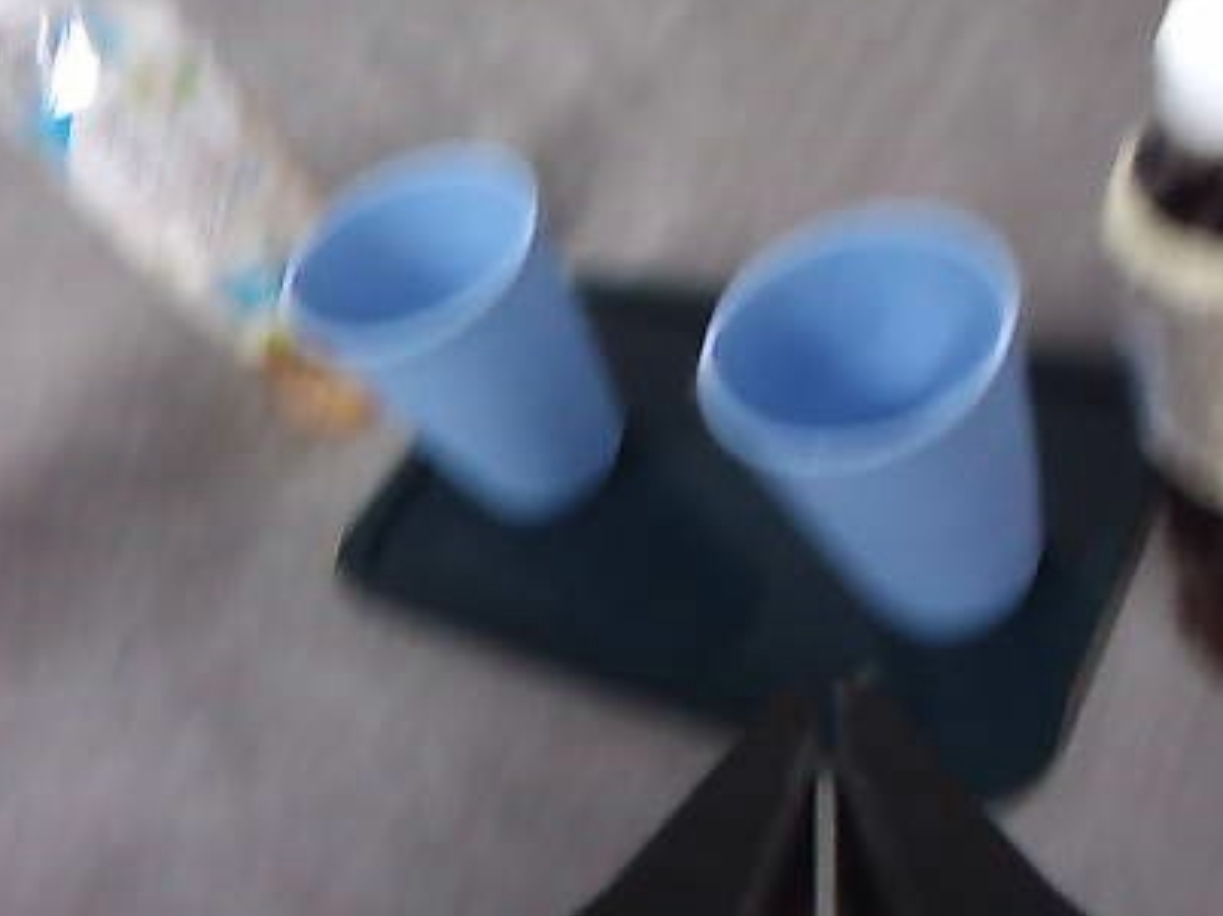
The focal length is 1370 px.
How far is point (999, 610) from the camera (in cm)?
39.8
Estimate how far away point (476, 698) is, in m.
0.440
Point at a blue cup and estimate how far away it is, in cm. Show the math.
Location: (424, 284)
Opposite edges: (350, 191), (618, 443)
Size in the image = √((618 - 350)² + (443 - 191)²) = 368 px
Actual size ≈ 12.0 cm
Distance from the camera = focal length × actual size / size in the image = 1370 × 12.0 / 368 = 44.7 cm
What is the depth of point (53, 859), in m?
0.445
